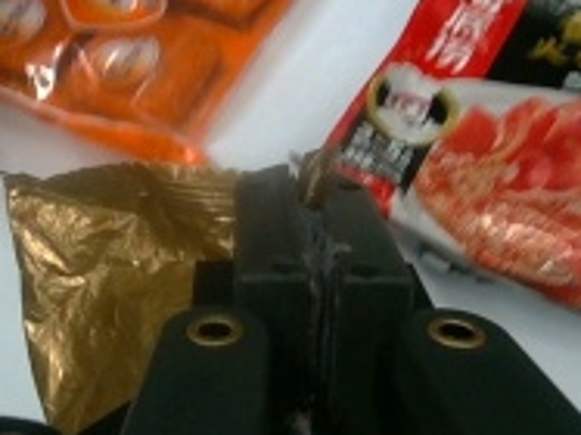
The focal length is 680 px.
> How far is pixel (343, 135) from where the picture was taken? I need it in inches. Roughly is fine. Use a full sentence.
The image puts pixel (343, 135) at a depth of 11 inches.
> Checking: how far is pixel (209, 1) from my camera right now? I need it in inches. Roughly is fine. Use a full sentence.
The image puts pixel (209, 1) at a depth of 13 inches.
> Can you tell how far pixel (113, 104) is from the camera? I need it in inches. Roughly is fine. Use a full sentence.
Pixel (113, 104) lies at roughly 12 inches from the camera.
